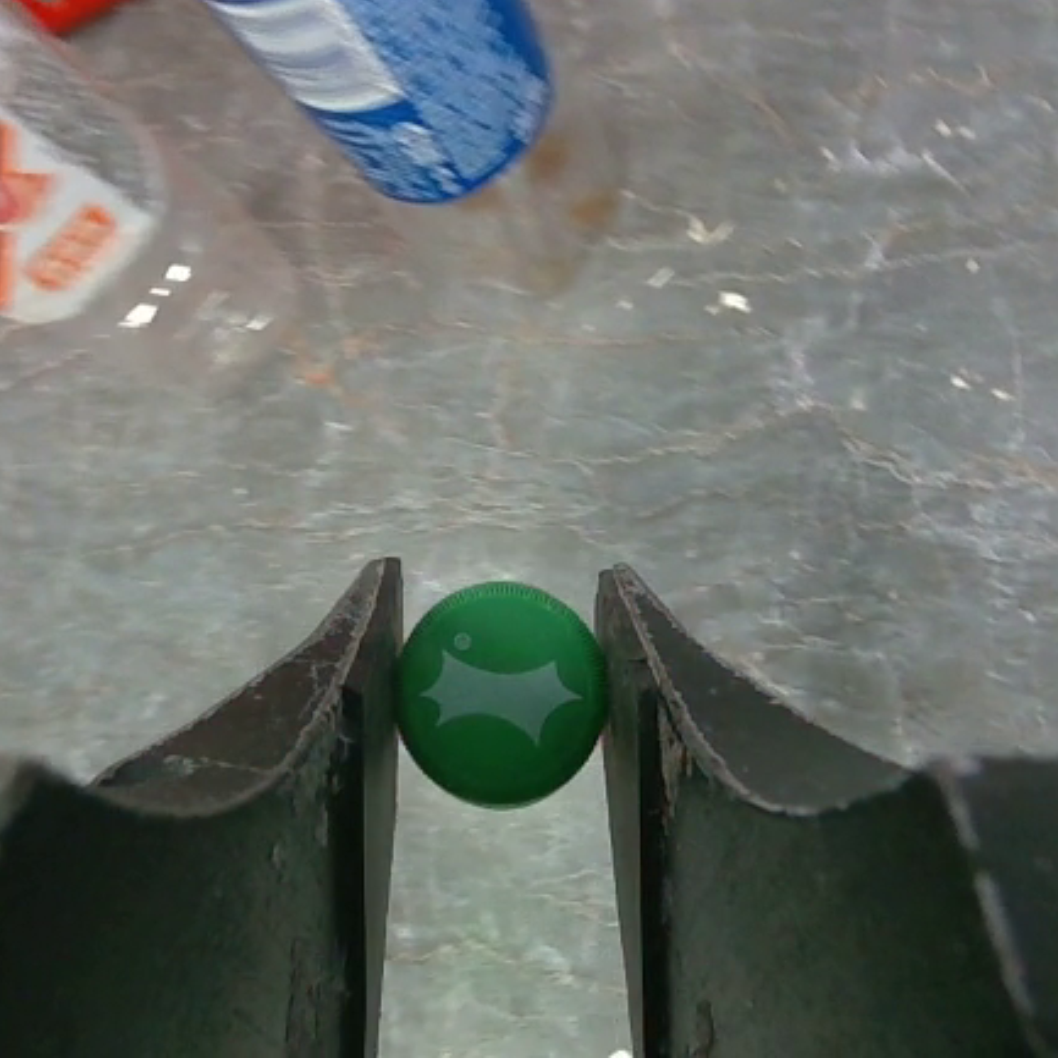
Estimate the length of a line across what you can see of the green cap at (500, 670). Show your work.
True size ≈ 3.0 cm
Endpoints: (500, 582), (500, 807)
Apparent size = 807 - 582 = 225 px
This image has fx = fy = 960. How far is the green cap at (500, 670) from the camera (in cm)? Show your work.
Depth = focal length × true size / apparent size = 960 × 3.0 / 225 = 12.8 cm
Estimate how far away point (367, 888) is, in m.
0.105
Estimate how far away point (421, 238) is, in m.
0.315
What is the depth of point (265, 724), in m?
0.088
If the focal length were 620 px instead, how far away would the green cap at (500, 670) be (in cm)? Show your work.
Depth = focal length × true size / apparent size = 620 × 3.0 / 225 = 8.3 cm
